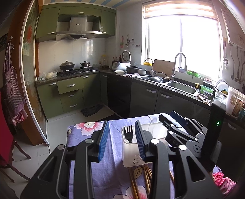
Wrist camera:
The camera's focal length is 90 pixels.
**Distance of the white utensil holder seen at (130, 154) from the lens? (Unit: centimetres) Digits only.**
21.9

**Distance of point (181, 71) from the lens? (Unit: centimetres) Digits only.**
111.0

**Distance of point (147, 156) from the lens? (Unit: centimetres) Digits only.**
6.2

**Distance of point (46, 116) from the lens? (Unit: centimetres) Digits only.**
135.4

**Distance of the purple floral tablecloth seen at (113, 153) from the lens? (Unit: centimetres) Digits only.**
32.4

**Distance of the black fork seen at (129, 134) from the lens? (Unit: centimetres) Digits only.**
25.5

